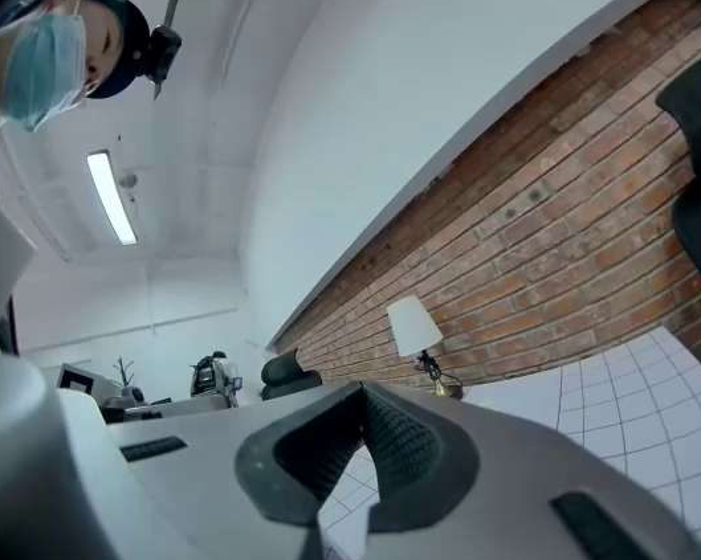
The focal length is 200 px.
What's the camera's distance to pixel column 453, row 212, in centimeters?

I'd estimate 60 cm.

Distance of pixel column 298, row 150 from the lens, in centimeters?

The depth is 109 cm.

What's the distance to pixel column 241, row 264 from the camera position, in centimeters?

Approximately 307 cm.

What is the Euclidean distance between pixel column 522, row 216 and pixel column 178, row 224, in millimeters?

I'd say 3306 mm.

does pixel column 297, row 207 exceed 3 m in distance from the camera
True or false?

False.

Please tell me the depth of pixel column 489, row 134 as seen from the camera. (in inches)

18 in from the camera.

